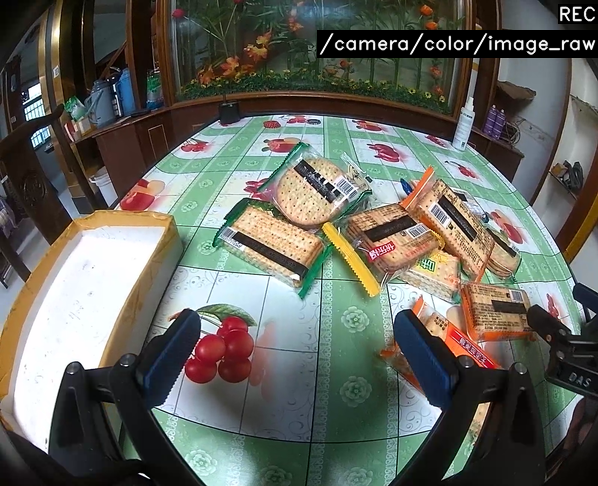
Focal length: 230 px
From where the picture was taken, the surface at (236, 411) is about 4.7 in away.
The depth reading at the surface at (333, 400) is 5.0 in.
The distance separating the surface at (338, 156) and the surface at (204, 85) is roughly 45.7 in.
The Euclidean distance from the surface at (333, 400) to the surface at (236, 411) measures 2.6 in.
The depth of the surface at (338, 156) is 14.8 in.
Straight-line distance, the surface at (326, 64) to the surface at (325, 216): 48.3 in.
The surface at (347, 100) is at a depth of 40.0 in.
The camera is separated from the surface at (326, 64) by 37.7 in.
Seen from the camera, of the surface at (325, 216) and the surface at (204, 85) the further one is the surface at (204, 85).
